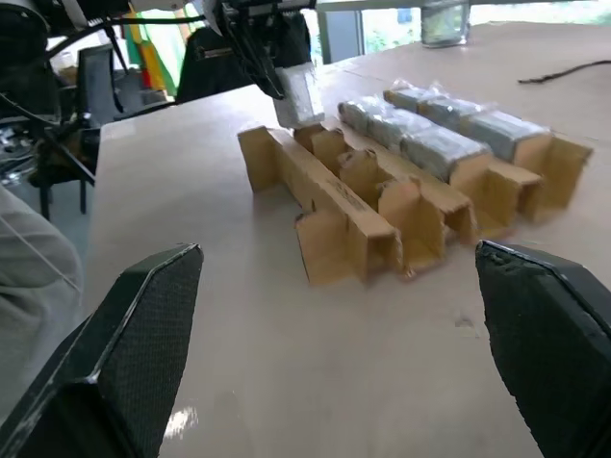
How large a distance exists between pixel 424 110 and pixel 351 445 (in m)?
0.26

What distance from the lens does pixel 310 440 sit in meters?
0.15

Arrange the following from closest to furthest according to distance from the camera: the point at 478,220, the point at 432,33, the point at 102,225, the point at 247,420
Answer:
the point at 247,420 < the point at 478,220 < the point at 102,225 < the point at 432,33

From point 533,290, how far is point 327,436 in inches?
4.39

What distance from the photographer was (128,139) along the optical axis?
0.52 metres

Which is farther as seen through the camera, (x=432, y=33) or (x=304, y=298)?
(x=432, y=33)

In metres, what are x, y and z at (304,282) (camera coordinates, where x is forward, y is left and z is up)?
(0.230, 0.000, -0.032)

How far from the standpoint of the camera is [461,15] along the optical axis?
0.65m

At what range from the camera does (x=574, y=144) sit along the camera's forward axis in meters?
0.22

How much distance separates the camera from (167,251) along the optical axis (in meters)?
0.09

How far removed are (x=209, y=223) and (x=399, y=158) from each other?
0.15 m

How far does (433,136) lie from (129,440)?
9.36 inches

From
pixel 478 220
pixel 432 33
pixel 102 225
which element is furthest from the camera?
pixel 432 33

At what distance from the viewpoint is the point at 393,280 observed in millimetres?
213

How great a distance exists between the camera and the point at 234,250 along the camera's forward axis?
266mm

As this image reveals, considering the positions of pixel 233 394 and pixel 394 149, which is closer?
pixel 233 394

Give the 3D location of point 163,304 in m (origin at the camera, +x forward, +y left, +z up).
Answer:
(0.076, 0.028, -0.015)

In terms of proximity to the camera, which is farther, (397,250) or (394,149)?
(394,149)

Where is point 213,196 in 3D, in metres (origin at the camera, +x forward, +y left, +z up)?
(0.333, 0.081, 0.028)

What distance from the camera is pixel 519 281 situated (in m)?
0.08

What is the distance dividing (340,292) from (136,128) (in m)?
0.48

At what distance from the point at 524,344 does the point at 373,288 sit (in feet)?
0.44

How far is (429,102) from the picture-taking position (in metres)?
0.31
